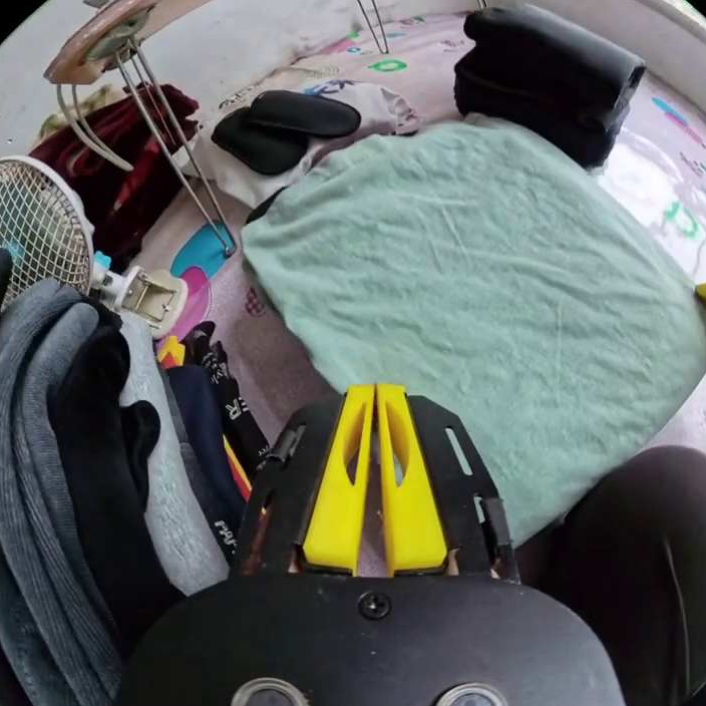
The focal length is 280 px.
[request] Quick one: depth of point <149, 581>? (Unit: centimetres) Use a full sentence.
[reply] From where the picture was taken, point <149, 581> is about 8.0 centimetres away.
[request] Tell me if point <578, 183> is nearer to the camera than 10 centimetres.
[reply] no
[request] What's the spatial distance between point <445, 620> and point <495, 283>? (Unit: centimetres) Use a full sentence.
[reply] The direct distance between point <445, 620> and point <495, 283> works out to 20.5 centimetres.
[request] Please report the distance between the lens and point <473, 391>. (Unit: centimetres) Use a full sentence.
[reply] Along the camera's viewing axis, point <473, 391> is 17.5 centimetres out.
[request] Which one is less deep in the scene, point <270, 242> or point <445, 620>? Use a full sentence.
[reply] Of the two, point <270, 242> and point <445, 620>, the one nearest the camera is point <445, 620>.
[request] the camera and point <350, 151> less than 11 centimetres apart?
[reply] no
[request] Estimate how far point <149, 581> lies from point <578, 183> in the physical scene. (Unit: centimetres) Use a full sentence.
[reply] The Euclidean distance from point <578, 183> to point <149, 581> measures 41.9 centimetres.
